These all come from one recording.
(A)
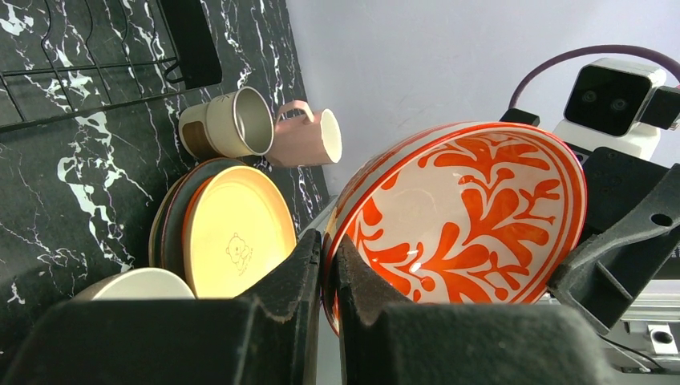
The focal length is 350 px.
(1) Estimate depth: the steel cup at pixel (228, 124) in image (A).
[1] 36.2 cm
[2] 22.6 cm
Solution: 1
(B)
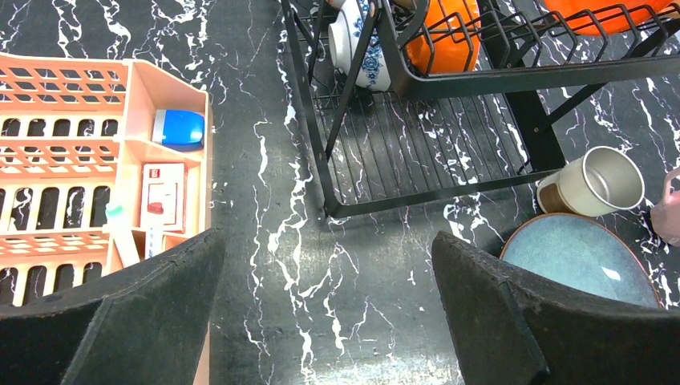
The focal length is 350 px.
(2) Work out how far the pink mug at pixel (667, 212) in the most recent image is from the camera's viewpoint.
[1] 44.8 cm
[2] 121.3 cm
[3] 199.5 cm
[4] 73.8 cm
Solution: 1
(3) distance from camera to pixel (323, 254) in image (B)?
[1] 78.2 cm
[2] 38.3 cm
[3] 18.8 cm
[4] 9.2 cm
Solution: 2
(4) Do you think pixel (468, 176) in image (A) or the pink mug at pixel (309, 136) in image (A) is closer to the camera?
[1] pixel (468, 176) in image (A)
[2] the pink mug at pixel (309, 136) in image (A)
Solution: 1
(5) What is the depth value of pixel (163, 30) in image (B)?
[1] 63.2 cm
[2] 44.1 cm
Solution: 2
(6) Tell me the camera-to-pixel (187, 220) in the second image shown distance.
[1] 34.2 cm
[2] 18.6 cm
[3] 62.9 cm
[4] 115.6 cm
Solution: 1
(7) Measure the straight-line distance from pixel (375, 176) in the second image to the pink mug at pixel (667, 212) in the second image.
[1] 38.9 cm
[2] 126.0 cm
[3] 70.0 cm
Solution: 1
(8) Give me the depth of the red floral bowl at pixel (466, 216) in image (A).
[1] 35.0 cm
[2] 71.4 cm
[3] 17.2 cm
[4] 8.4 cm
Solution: 3
